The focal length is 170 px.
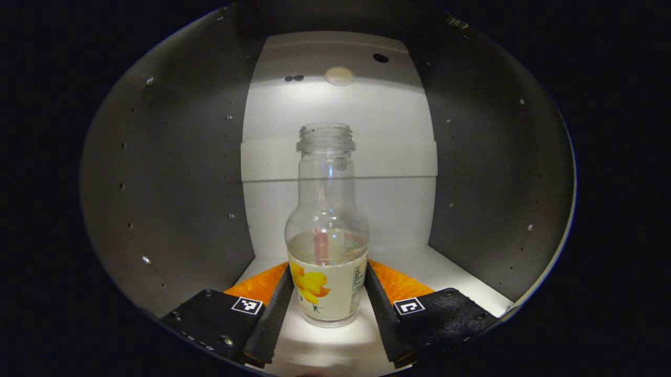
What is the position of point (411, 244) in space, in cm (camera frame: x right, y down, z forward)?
(15.6, 12.4, 29.2)

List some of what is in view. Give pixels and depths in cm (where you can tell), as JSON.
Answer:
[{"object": "white cabinet floor", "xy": [461, 280]}, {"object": "clear glass bottle", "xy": [326, 246]}, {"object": "white back panel", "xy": [335, 104], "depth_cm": 25.2}]

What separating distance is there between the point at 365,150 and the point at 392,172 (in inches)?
2.44

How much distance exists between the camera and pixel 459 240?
0.20m

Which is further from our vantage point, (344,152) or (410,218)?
(410,218)

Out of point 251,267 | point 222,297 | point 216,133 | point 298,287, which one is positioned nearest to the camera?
point 222,297

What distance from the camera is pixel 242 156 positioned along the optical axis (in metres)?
0.25

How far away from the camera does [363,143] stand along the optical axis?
0.26 meters

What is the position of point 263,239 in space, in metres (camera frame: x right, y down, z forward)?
(-0.126, 0.101, 0.274)

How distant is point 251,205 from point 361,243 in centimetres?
22.1

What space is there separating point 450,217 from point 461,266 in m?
0.10

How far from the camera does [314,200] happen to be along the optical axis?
0.355 ft

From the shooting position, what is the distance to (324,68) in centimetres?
24.2

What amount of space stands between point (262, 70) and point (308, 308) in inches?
16.92

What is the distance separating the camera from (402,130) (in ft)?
0.86

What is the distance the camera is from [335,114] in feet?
0.83

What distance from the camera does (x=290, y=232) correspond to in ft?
0.36

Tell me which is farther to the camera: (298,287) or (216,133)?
(216,133)
